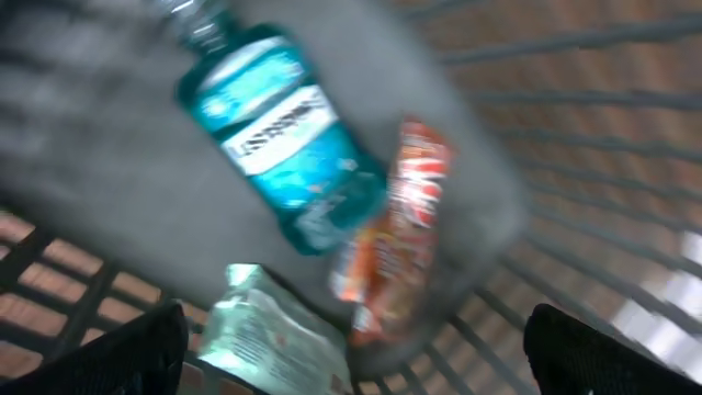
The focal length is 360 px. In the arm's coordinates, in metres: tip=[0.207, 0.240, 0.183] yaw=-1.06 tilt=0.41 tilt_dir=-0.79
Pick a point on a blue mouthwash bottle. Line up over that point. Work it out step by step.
Blue mouthwash bottle: pixel (279, 143)
Where the gripper would land: (264, 183)
Gap right in the image ≈ 0.010 m
Gap up in the image ≈ 0.023 m
Image right, in the arm's axes = (cos(yaw), sin(yaw)) = (cos(-1.06), sin(-1.06)) = (0.489, -0.872)
Image up, in the arm's axes = (-sin(yaw), cos(yaw)) = (0.872, 0.489)
Move = gap right × image right + gap up × image up = 0.010 × (0.489, -0.872) + 0.023 × (0.872, 0.489) = (0.025, 0.003) m
Goal = tip + move = (0.207, 0.240) + (0.025, 0.003) = (0.232, 0.243) m
Distance to move = √(0.025² + 0.003²) = 0.025 m
Lined up already (within 0.02 m)? 0.025 ≥ 0.02, so no
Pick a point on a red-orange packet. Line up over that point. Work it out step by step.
Red-orange packet: pixel (400, 229)
Where the gripper would land: (264, 183)
Gap right in the image ≈ 0.086 m
Gap up in the image ≈ -0.039 m
Image right, in the arm's axes = (cos(yaw), sin(yaw)) = (cos(-1.06), sin(-1.06)) = (0.489, -0.872)
Image up, in the arm's axes = (-sin(yaw), cos(yaw)) = (0.872, 0.489)
Move = gap right × image right + gap up × image up = 0.086 × (0.489, -0.872) + (-0.039) × (0.872, 0.489) = (0.008, -0.094) m
Goal = tip + move = (0.207, 0.240) + (0.008, -0.094) = (0.215, 0.146) m
Distance to move = √(0.008² + (-0.094)²) = 0.094 m
Lined up already (within 0.02 m)? 0.094 ≥ 0.02, so no
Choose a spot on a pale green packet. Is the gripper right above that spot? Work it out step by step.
Pale green packet: pixel (269, 340)
Where the gripper would land: (264, 183)
Gap right in the image ≈ -0.008 m
Gap up in the image ≈ -0.093 m
Image right, in the arm's axes = (cos(yaw), sin(yaw)) = (cos(-1.06), sin(-1.06)) = (0.489, -0.872)
Image up, in the arm's axes = (-sin(yaw), cos(yaw)) = (0.872, 0.489)
Move = gap right × image right + gap up × image up = -0.008 × (0.489, -0.872) + (-0.093) × (0.872, 0.489) = (-0.085, -0.039) m
Goal = tip + move = (0.207, 0.240) + (-0.085, -0.039) = (0.122, 0.201) m
Distance to move = √((-0.085)² + (-0.039)²) = 0.094 m
Lined up (within 0.02 m)? 0.094 ≥ 0.02, so no
